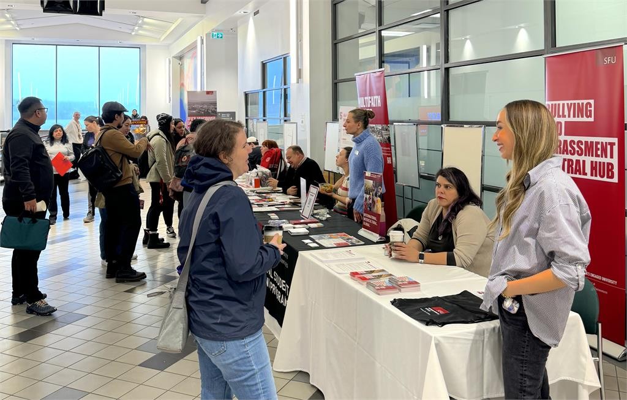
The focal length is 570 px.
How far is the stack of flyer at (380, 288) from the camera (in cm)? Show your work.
Endpoints: (367, 288), (395, 286)
Actual span ~ 12.8 cm
Apparent span = sqrt((395 - 367)**2 + (288 - 286)**2) = 28 px
Distance from the camera = focal length * actual span / apparent span = 570 * 12.8 / 28 = 260.6 cm
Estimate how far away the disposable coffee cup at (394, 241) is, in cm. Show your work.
Endpoints: (390, 230), (393, 257)
Actual span ~ 14.5 cm
Apparent span = sqrt((393 - 390)**2 + (257 - 230)**2) = 27 px
Distance from the camera = focal length * actual span / apparent span = 570 * 14.5 / 27 = 306.1 cm
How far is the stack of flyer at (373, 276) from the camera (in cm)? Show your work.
Endpoints: (350, 278), (392, 274)
Actual span ~ 19.9 cm
Apparent span = sqrt((392 - 350)**2 + (278 - 274)**2) = 42 px
Distance from the camera = focal length * actual span / apparent span = 570 * 19.9 / 42 = 270.1 cm
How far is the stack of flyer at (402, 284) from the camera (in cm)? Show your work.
Endpoints: (392, 283), (420, 283)
Actual span ~ 12.7 cm
Apparent span = 420 - 392 = 28 px
Distance from the camera = focal length * actual span / apparent span = 570 * 12.7 / 28 = 258.5 cm
